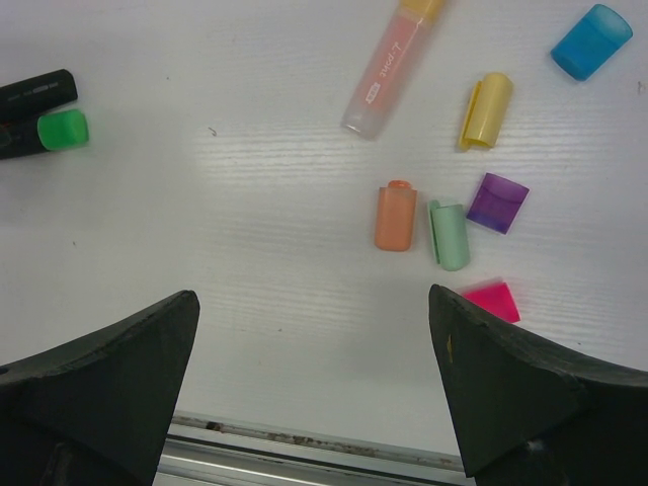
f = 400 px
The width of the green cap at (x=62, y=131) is 3.7 cm.
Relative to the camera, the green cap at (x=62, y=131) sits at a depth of 30.1 cm.
